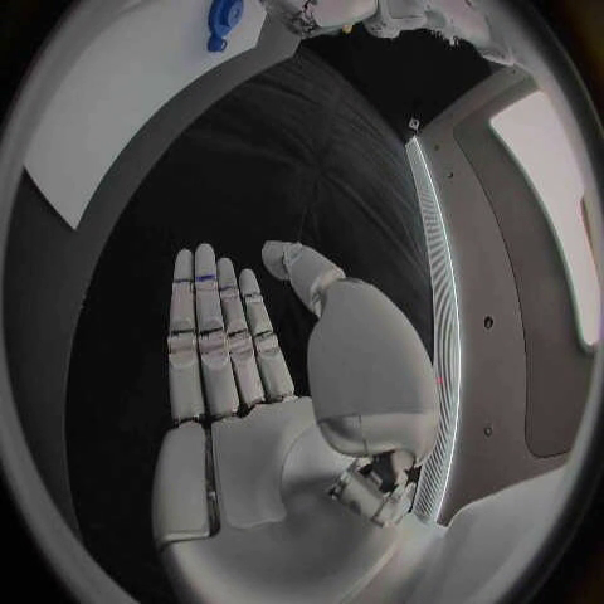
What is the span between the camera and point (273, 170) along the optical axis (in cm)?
65.8

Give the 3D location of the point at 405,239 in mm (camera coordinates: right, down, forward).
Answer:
(905, -411, 1211)

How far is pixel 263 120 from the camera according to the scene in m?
0.681

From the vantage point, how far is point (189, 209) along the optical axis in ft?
1.500

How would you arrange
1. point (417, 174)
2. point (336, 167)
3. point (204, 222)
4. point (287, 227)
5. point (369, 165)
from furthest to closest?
point (417, 174), point (369, 165), point (336, 167), point (287, 227), point (204, 222)

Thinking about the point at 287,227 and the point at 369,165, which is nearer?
the point at 287,227

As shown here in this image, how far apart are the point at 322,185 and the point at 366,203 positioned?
0.383 meters

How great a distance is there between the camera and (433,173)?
1.532 metres

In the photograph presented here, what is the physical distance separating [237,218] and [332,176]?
62.1 centimetres

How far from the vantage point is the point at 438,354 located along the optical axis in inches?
42.89

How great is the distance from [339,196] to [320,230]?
27.0cm

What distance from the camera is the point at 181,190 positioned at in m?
0.444

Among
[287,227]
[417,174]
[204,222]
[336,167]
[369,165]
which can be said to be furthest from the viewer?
[417,174]

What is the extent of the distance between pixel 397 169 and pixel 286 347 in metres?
2.026

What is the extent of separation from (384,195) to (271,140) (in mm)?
964

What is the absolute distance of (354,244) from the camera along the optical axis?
0.840 m

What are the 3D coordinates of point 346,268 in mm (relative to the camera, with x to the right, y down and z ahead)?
(233, -123, 775)

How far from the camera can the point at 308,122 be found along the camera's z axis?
867mm

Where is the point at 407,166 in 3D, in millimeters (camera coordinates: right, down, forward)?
(1534, -1506, 1794)

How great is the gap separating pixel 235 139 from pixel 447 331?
5.932 feet

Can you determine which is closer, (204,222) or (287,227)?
(204,222)

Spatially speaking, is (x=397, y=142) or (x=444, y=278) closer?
(x=444, y=278)

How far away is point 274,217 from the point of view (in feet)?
2.038
